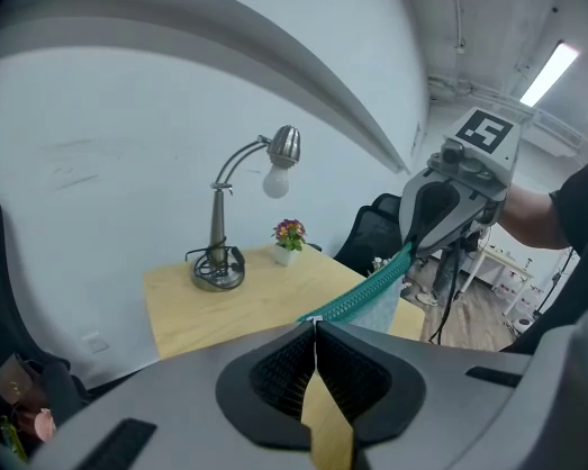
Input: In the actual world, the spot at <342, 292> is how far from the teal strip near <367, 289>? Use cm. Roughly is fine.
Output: 38 cm.
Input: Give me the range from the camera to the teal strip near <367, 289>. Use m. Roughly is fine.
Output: 0.13 m.
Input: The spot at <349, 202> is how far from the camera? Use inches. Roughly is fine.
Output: 58 in.
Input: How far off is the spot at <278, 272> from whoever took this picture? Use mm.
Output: 532 mm.
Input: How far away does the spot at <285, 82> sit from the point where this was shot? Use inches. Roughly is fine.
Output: 23 in.
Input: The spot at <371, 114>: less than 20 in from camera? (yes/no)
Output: No.
